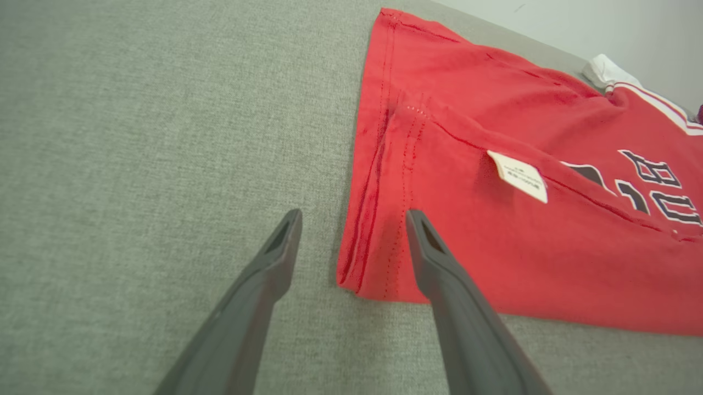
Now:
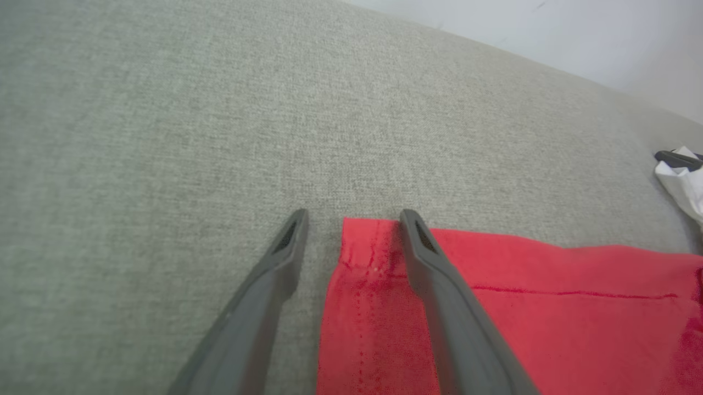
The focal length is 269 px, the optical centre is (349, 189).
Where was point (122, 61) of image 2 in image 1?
out of view
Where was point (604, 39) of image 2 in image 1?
[564, 45]
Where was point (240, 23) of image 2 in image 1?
out of view
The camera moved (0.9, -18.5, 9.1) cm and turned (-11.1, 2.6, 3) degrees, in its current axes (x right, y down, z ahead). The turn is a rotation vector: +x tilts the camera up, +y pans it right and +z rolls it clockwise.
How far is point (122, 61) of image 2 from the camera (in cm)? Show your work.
Match in image 1: out of view, so can't triangulate
Depth ≈ 9.9 cm
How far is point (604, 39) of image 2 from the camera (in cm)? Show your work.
Match in image 1: (564, 45)
Lens distortion: too large to triangulate
Depth ≈ 38.3 cm
